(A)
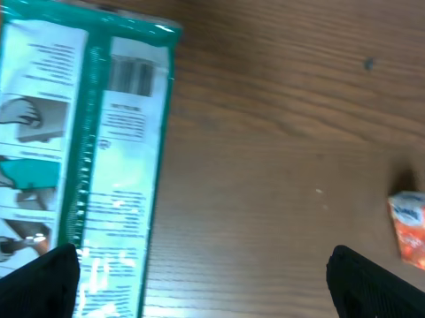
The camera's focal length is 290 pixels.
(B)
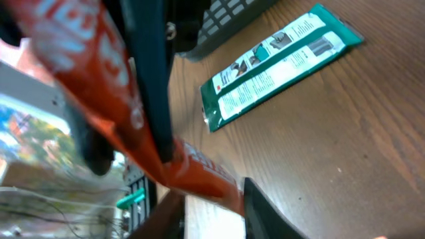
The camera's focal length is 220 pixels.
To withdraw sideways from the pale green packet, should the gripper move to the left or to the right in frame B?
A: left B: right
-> A
